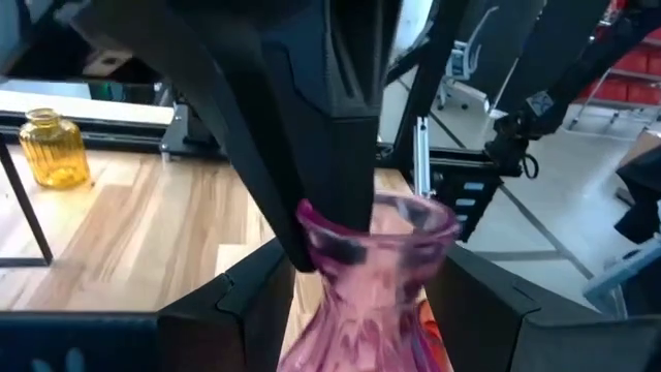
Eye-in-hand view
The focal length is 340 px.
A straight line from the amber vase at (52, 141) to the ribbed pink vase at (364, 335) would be 50 centimetres long.
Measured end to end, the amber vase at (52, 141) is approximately 10 centimetres.
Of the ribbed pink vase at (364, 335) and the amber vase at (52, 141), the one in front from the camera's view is the ribbed pink vase.
